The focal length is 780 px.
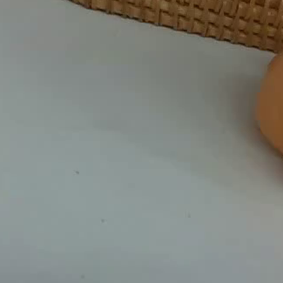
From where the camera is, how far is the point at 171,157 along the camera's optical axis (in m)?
0.286

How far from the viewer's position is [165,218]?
26.4cm

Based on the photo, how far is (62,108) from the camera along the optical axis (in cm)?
28.8

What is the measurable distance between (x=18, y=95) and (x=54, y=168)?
36mm

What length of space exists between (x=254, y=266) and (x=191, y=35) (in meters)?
0.122

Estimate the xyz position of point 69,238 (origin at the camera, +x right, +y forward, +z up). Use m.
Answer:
(-0.022, 0.245, -0.030)

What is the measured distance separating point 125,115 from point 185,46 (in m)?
0.058

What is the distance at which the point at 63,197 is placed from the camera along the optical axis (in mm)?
257

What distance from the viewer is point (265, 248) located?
0.878 feet

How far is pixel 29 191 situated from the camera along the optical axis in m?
0.254

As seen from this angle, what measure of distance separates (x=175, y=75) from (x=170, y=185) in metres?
0.064

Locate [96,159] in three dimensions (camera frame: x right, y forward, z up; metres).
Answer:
(-0.016, 0.274, -0.006)

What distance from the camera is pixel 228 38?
33.6cm

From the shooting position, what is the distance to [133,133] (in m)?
0.289

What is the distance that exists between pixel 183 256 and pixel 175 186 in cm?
3.1

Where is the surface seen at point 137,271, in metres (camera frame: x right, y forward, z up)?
(-0.001, 0.244, -0.041)

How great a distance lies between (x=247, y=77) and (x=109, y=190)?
10.0 centimetres

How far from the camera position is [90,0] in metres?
0.327
